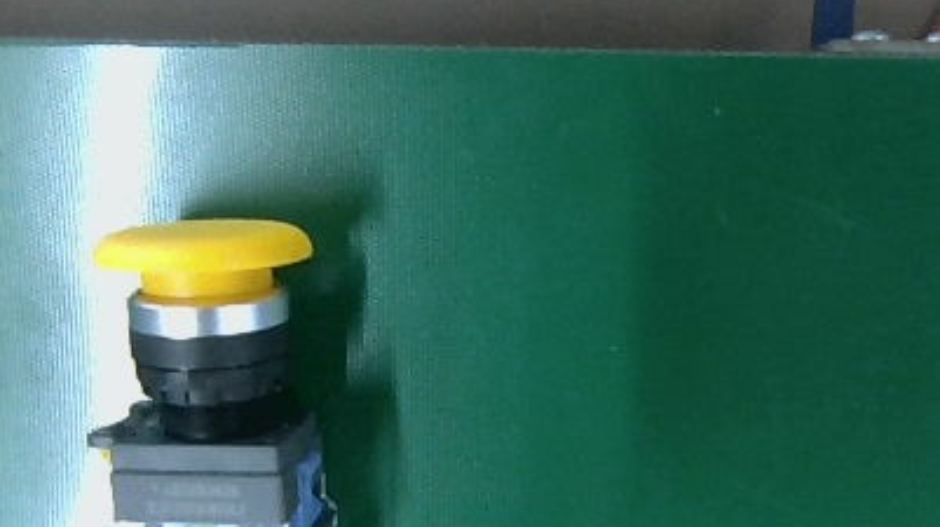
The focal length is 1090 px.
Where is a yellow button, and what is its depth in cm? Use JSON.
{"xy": [205, 258], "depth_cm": 19.3}
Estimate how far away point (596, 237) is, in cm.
21.8
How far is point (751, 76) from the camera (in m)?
0.21
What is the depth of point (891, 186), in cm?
21.4
